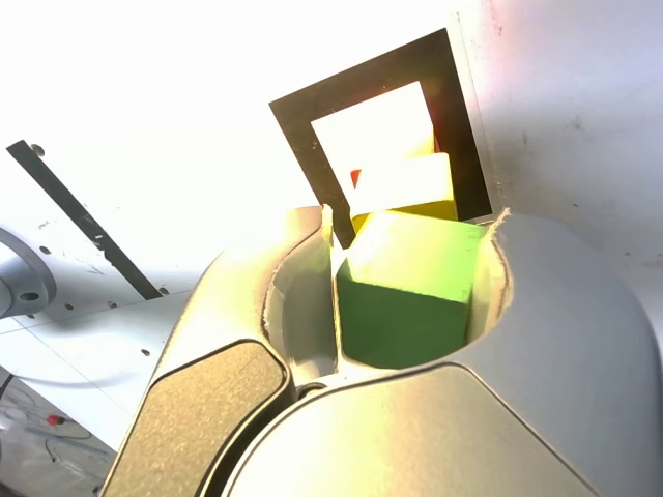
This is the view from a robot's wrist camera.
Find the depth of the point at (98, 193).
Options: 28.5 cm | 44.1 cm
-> 28.5 cm
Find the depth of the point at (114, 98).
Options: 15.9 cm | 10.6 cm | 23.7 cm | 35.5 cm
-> 23.7 cm
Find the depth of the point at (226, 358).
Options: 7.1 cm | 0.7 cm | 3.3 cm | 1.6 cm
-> 7.1 cm
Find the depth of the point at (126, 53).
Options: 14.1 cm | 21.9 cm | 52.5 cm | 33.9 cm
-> 21.9 cm
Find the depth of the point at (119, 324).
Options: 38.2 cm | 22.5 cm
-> 38.2 cm
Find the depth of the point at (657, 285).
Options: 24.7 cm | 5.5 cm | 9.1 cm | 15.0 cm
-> 24.7 cm
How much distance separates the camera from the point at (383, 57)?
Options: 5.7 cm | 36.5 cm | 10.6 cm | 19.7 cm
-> 19.7 cm
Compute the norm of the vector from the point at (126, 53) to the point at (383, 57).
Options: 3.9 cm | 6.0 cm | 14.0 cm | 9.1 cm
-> 14.0 cm
